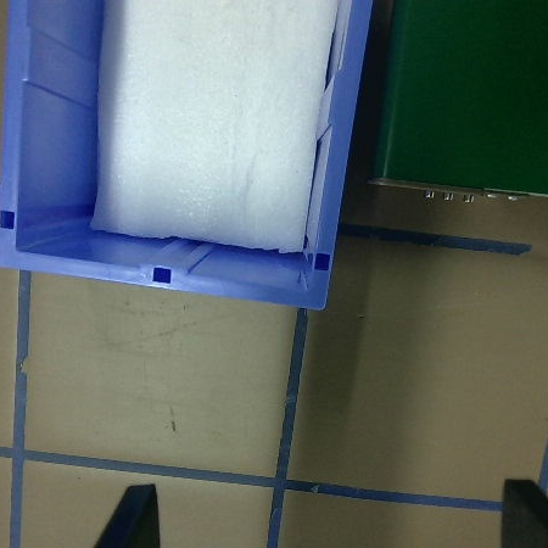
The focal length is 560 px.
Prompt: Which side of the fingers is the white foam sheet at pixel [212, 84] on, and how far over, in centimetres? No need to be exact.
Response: left by 6 cm

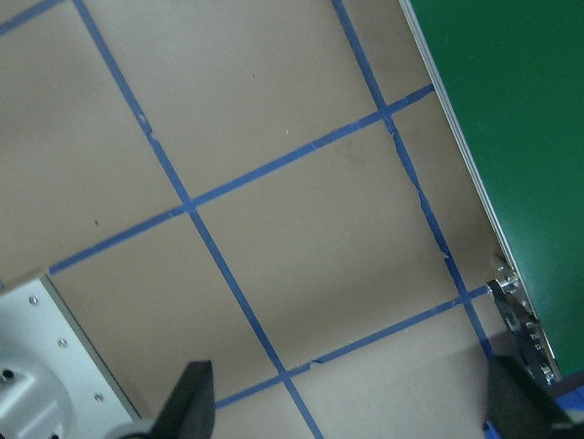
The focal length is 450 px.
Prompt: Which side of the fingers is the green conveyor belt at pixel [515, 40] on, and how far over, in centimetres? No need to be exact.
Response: right by 17 cm

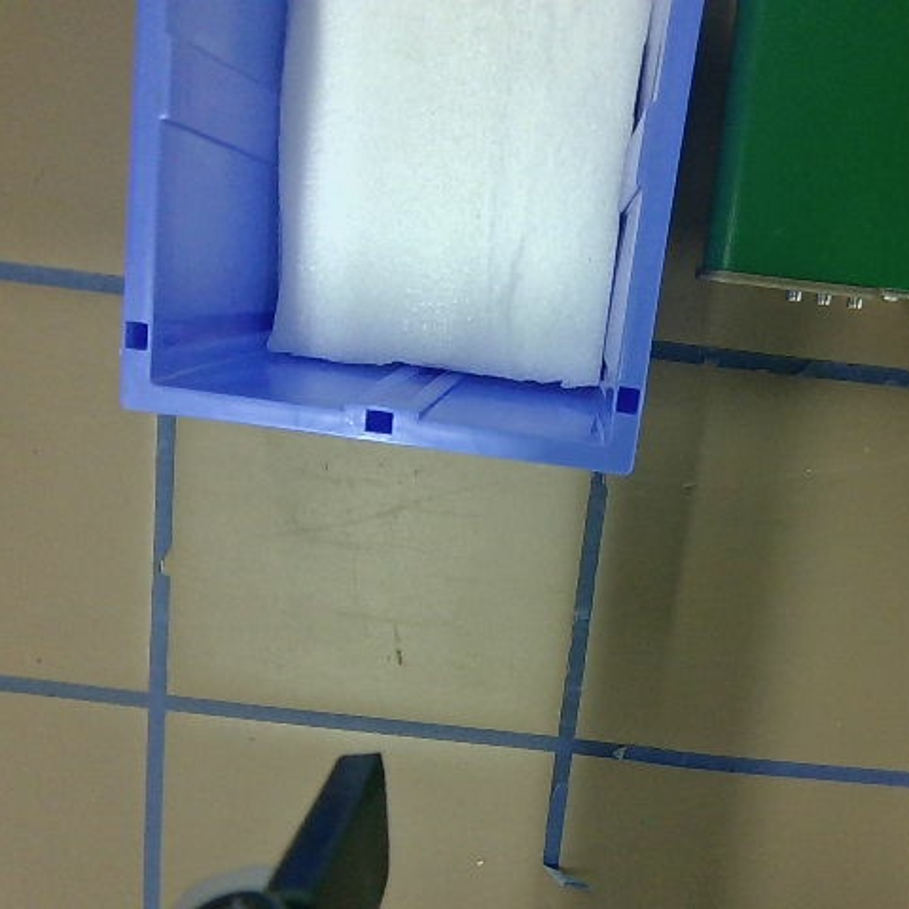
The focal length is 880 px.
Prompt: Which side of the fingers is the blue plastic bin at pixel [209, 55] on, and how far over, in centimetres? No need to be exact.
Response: left by 16 cm

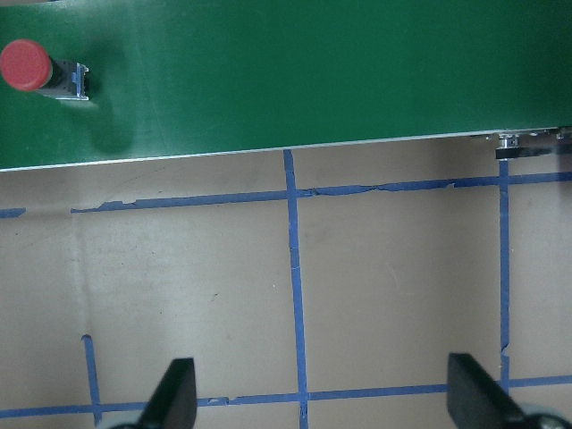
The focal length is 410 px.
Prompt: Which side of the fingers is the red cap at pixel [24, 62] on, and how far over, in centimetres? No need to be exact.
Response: left by 21 cm

